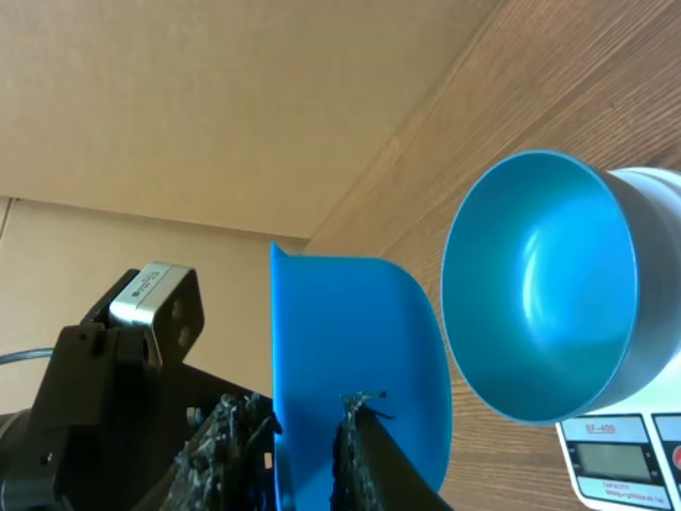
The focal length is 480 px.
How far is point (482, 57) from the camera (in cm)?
51.7
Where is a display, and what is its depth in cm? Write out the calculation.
Position in the image: (614, 462)
Edge pixels: (581, 458), (645, 463)
Size in pixels = √((645 − 581)² + (463 − 458)²) = 64 px
Real size ≈ 4.1 cm
Depth = focal length × real size ÷ size in pixels = 480 × 4.1 ÷ 64 = 30.7 cm
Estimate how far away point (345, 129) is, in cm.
69.8
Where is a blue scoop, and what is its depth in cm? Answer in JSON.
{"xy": [354, 320], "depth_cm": 12.5}
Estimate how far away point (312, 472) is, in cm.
10.4
